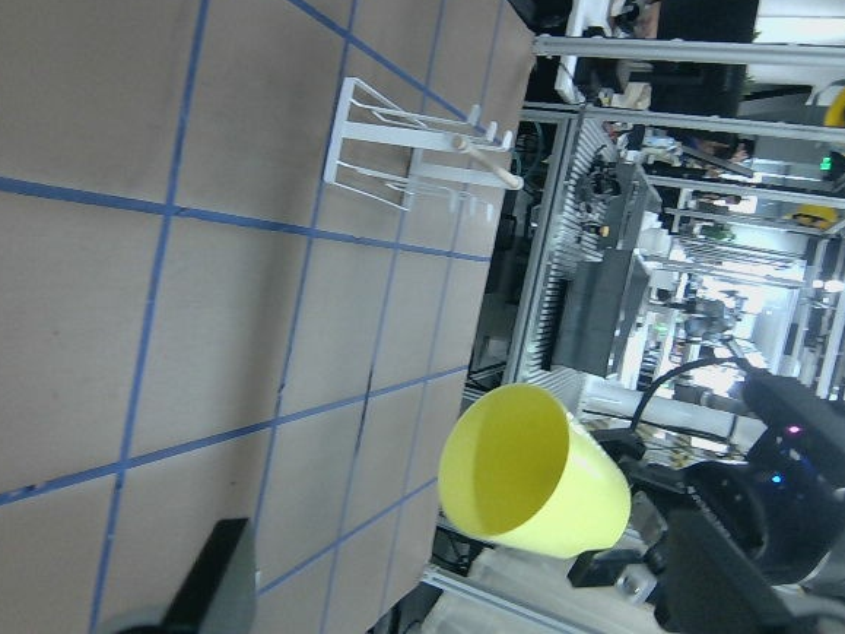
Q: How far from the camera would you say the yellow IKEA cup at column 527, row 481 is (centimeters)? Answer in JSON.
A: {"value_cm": 32.6}
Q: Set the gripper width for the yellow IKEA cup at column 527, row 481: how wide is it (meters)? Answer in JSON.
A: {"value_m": 0.091}
